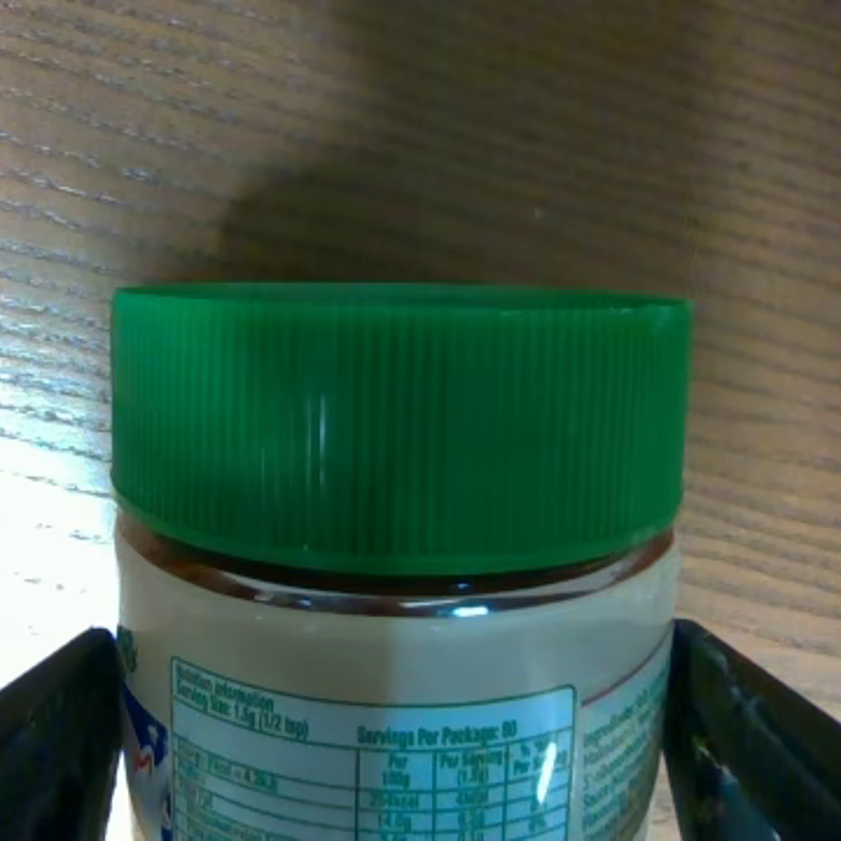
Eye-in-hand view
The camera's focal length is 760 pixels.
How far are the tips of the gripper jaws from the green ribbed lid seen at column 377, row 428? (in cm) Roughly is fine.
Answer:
5
